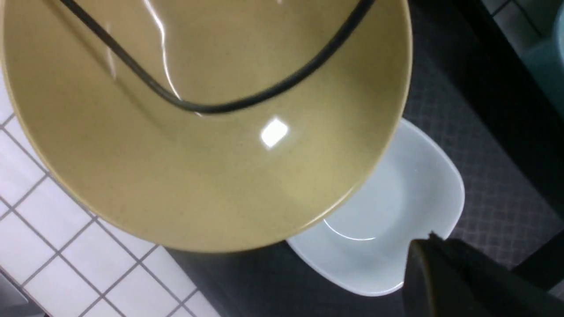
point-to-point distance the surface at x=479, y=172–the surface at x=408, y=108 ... 0.081 metres
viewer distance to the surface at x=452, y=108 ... 0.327 metres
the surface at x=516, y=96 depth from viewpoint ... 0.330 metres
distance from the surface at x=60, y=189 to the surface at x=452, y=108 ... 0.314 metres
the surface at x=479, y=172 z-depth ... 0.333 metres
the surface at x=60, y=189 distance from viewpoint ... 0.305 metres
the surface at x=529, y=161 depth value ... 0.336 metres
